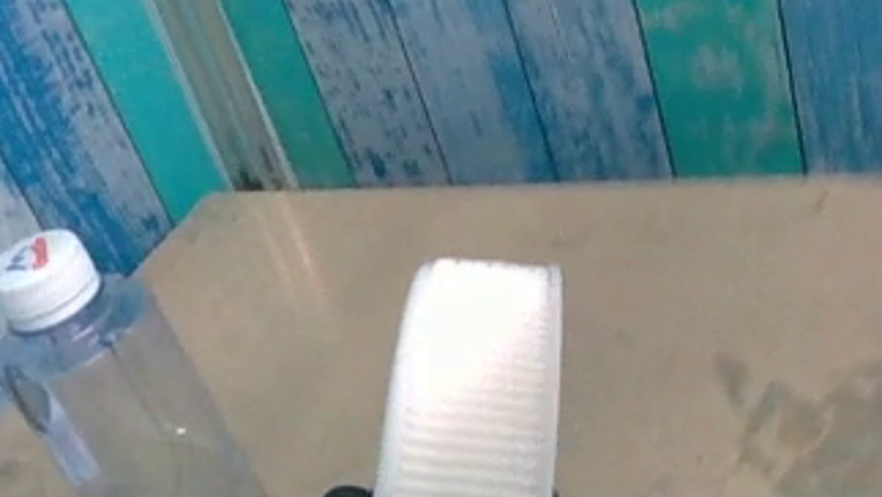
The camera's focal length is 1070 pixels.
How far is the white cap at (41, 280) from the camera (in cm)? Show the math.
Physical size ≈ 3.0 cm
Edges: (0, 304), (88, 254)
Apparent size = √((88 − 0)² + (304 − 254)²) = 101 px
Depth = focal length × physical size / apparent size = 1070 × 3.0 / 101 = 31.8 cm
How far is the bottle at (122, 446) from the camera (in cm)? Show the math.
Physical size ≈ 5.4 cm
Edges: (69, 482), (205, 391)
Apparent size = √((205 − 69)² + (482 − 391)²) = 164 px
Depth = focal length × physical size / apparent size = 1070 × 5.4 / 164 = 35.2 cm
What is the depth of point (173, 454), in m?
0.359
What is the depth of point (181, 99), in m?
0.760
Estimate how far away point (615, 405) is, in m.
0.469
